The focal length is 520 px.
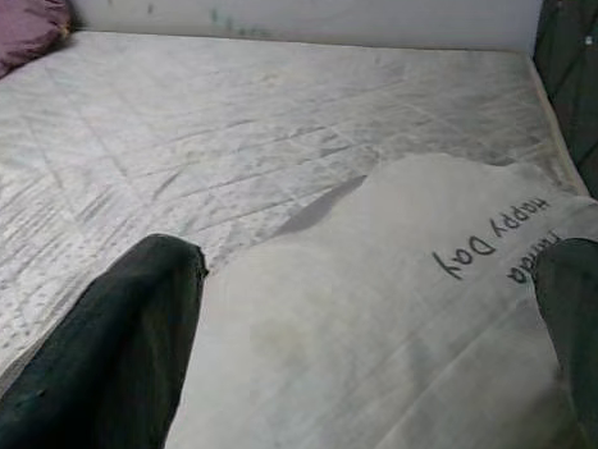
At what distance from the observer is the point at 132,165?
0.886m

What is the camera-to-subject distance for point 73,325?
2.69 inches

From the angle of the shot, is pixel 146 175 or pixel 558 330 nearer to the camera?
pixel 558 330

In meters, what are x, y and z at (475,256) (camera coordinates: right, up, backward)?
(0.143, -0.026, -0.413)

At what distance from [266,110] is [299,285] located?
69.9cm

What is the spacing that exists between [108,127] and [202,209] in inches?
13.92

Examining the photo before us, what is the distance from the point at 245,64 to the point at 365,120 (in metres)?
0.407

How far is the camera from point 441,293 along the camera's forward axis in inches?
15.07

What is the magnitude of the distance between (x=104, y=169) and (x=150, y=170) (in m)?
0.078

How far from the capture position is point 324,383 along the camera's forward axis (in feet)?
1.080

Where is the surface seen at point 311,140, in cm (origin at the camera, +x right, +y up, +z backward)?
(2.4, 15.1, -93.6)

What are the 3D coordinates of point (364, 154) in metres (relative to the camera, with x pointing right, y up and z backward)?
(0.113, 0.120, -0.891)

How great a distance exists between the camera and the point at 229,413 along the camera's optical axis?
0.324 m

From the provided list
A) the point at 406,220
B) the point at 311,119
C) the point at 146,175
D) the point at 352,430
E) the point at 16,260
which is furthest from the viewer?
the point at 311,119

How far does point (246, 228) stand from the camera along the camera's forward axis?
28.97 inches

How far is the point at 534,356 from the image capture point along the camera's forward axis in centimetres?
36.4

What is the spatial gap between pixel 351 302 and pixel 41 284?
454 millimetres

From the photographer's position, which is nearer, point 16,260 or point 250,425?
point 250,425

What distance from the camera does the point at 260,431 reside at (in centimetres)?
31.2

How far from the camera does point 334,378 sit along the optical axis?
332 mm

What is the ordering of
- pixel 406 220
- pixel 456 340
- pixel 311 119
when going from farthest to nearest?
pixel 311 119 → pixel 406 220 → pixel 456 340

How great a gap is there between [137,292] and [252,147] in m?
0.860

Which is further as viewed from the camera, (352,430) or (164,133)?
(164,133)
